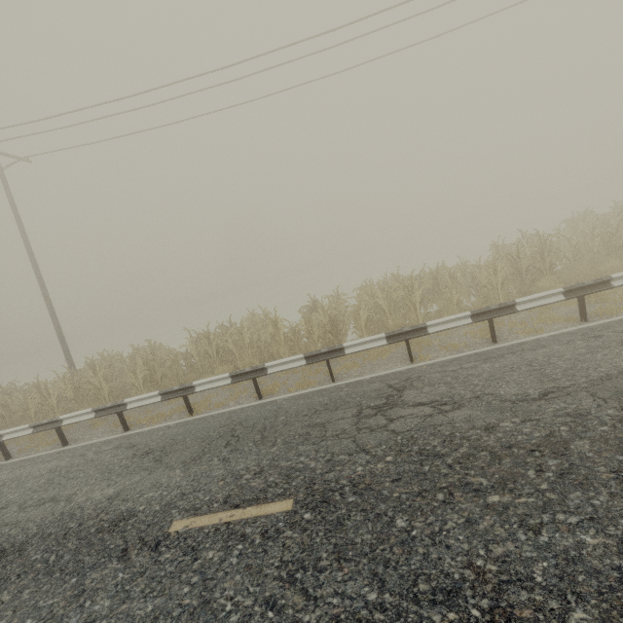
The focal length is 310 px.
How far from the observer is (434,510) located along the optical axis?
11.2ft

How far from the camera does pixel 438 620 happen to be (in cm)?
248

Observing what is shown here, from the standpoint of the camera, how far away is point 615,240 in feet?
34.7

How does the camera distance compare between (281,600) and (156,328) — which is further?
(156,328)

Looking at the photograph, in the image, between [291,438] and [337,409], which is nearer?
[291,438]

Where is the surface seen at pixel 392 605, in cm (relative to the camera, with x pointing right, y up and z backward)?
(69, -252, -266)

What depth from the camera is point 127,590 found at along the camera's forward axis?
3.54 metres

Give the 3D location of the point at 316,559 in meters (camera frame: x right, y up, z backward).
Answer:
(0.06, -2.59, -3.26)

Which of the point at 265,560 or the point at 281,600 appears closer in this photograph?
the point at 281,600

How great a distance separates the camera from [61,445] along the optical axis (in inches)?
362

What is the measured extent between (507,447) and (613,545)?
4.46 ft

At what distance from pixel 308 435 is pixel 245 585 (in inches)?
98.5

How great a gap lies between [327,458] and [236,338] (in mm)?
6683

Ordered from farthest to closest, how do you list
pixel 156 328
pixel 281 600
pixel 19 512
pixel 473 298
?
pixel 156 328, pixel 473 298, pixel 19 512, pixel 281 600

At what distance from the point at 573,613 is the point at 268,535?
2.86 meters

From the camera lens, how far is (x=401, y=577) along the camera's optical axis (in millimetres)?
2855

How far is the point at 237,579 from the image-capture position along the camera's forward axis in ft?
10.8

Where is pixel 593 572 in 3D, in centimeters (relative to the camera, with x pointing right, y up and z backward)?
(225, -209, -249)

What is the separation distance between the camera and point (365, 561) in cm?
309

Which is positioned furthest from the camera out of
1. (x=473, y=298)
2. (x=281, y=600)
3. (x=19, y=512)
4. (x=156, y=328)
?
(x=156, y=328)

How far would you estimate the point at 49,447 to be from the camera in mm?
9359
